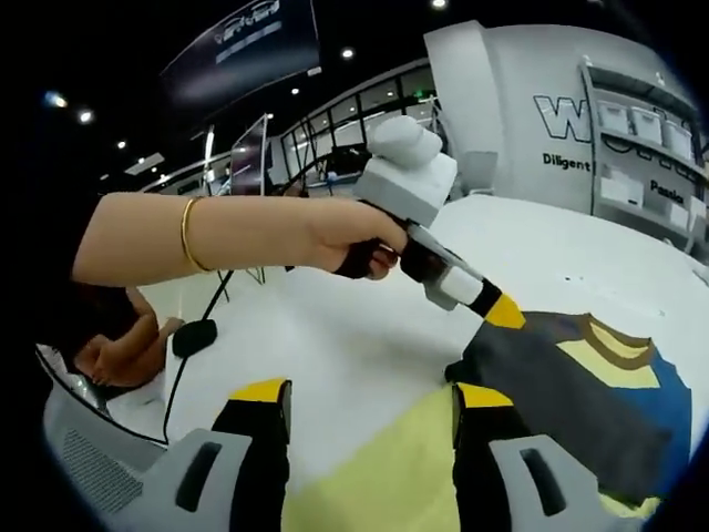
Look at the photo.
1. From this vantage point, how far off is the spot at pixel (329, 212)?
15.8 centimetres.
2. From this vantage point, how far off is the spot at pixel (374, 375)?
22.8 centimetres.
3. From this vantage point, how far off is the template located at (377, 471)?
13.4 centimetres.
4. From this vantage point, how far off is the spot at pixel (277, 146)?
515.3 centimetres.
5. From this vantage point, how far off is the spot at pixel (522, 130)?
163.1 centimetres.
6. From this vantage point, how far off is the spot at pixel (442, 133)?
199.1 centimetres.
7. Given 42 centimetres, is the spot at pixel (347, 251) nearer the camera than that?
Yes.
